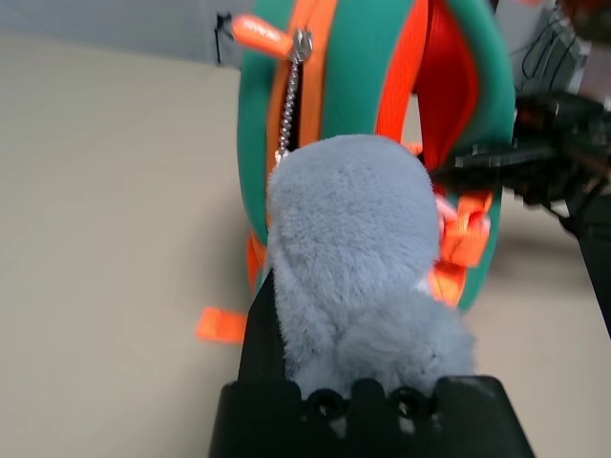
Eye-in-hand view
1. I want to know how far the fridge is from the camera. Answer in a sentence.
The camera can't see the fridge from here.
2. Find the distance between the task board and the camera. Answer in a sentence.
I can't tell, because I don't see any task board.
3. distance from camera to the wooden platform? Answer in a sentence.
I can't tell, because I don't see any wooden platform.
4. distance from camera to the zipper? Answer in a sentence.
The camera sees the zipper at a depth of 16.2 centimetres.
